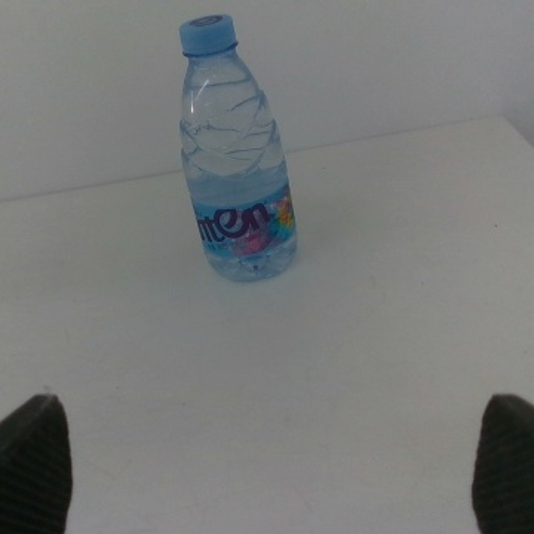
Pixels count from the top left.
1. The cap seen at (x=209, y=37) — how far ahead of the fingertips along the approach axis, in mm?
300 millimeters.
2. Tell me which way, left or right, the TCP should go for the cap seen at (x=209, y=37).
Left.
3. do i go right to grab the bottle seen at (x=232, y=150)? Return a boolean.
False
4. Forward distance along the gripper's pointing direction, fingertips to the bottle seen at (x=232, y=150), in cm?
30.6 centimeters.
